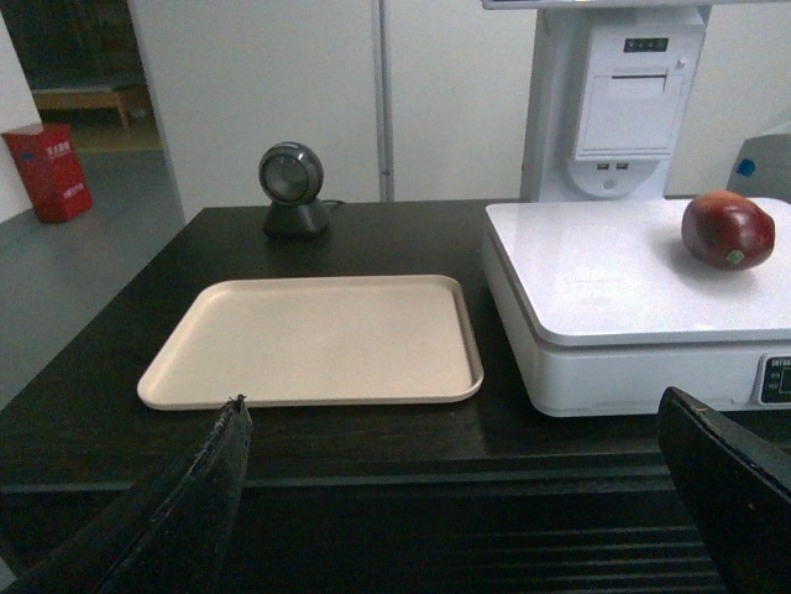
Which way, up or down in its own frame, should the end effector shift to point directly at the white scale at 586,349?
You'd move down.
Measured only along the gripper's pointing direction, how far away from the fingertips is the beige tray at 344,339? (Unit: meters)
About 0.346 meters.
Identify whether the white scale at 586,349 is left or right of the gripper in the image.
Right, judging by the image.
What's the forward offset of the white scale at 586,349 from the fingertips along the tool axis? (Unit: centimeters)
Looks like 21.9 centimeters.
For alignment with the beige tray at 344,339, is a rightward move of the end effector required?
No.
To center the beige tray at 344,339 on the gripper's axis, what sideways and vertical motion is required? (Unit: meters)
Go 0.071 meters left and 0.217 meters down.
